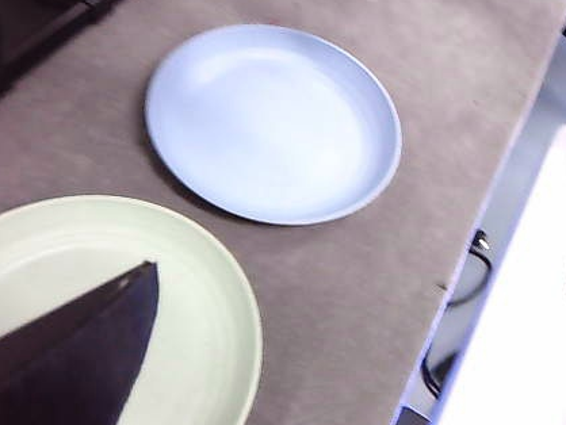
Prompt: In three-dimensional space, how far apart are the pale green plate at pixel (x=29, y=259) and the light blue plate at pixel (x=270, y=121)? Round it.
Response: 20 cm

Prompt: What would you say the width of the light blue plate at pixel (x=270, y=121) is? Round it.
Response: 20 cm

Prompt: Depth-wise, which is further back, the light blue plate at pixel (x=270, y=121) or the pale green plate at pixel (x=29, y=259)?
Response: The light blue plate

